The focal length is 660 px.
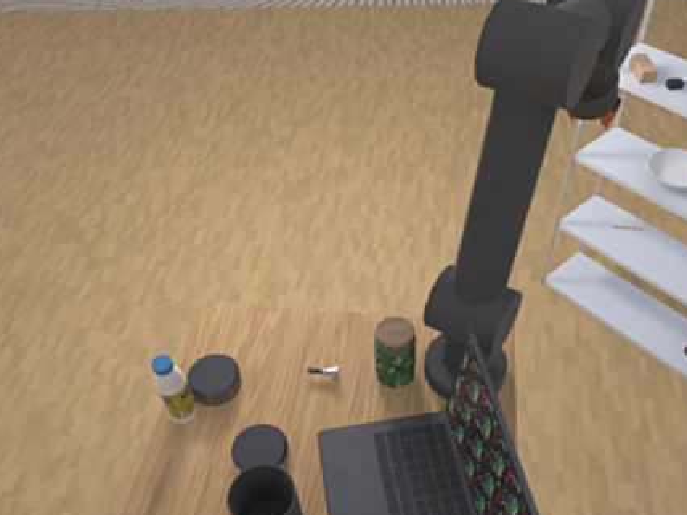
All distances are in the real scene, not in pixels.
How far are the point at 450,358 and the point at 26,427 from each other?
1.50 m

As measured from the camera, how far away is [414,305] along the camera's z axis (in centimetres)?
217.6

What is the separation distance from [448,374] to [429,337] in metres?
0.11

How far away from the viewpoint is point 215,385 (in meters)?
1.03

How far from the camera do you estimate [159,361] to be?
94.7 cm

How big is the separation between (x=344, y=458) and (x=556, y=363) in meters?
1.21

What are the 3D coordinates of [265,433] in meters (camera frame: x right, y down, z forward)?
(-0.116, 0.264, 0.964)

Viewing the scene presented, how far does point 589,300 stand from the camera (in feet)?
6.97

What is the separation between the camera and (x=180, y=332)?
2.16 m

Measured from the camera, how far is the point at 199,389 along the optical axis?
3.374ft

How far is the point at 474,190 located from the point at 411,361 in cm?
30.3

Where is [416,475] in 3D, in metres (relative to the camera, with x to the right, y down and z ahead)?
(0.105, 0.314, 0.925)

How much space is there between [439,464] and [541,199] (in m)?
1.77

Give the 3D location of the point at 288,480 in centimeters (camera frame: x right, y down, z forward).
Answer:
(-7.3, 29.6, 85.1)

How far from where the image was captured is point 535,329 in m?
2.07

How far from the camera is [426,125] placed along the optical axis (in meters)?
2.89

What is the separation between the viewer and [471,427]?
2.889ft
